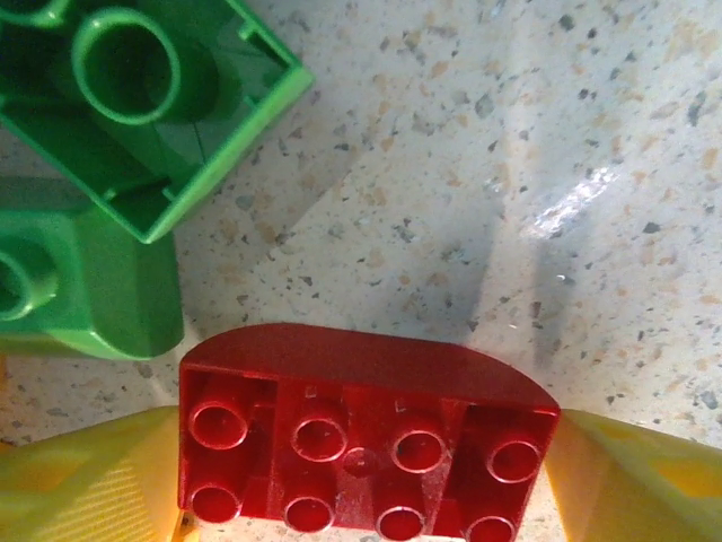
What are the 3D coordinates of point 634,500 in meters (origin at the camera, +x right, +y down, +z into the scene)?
(0.038, 0.032, 0.061)

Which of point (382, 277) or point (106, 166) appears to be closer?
point (106, 166)

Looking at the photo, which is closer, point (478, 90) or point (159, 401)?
point (478, 90)

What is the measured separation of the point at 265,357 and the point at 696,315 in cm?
8.6

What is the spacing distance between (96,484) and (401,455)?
4.5 cm

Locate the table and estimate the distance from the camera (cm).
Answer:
(508,171), 7.9 cm

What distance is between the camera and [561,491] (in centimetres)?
8.3

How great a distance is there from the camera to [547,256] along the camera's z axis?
8.4 cm

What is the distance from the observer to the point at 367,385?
0.232ft

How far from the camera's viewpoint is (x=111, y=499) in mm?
64

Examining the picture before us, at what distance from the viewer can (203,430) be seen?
71 millimetres

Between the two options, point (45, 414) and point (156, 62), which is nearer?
point (156, 62)

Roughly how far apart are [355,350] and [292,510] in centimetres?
3.0

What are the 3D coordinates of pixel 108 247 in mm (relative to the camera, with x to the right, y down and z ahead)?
(-35, -3, 60)

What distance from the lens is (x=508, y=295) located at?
0.09 meters

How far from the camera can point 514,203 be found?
81 mm

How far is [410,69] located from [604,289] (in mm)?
56

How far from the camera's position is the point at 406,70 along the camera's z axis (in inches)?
2.89
